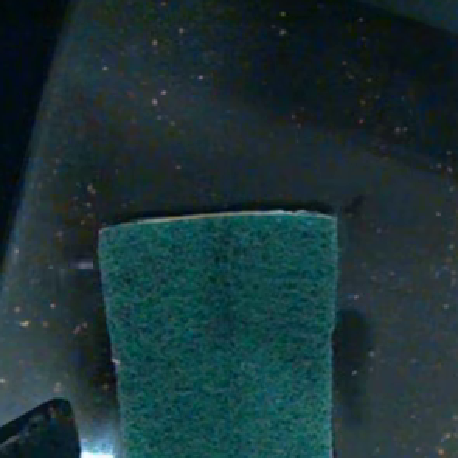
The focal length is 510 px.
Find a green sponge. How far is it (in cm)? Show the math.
Location: (221, 357)
Edge pixels: (117, 370), (331, 370)
Span in the image = 331 - 117 = 214 px
Physical span ≈ 5.5 cm
Depth = focal length * physical span / span in the image = 510 * 5.5 / 214 = 13.1 cm
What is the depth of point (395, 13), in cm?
14.9
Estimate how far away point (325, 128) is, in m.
0.15
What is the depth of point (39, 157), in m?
0.14
